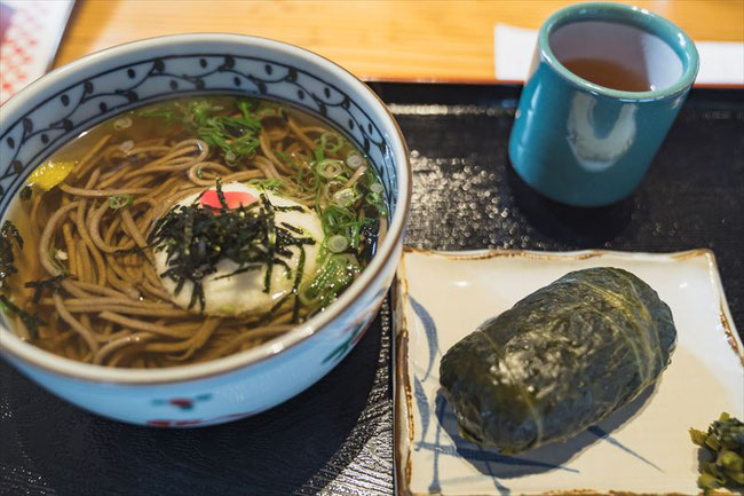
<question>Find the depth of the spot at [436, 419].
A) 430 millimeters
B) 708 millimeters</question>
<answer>A)</answer>
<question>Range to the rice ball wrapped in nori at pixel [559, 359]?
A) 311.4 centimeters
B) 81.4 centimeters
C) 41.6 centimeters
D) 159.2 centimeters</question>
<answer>C)</answer>
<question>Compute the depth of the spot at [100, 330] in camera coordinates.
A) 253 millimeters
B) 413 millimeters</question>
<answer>B)</answer>
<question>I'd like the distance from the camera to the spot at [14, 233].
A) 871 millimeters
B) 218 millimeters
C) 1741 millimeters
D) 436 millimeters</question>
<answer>D)</answer>
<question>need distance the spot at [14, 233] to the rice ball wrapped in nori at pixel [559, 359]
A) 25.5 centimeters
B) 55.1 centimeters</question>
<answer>A)</answer>
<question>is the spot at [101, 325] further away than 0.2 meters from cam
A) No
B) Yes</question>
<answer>B)</answer>
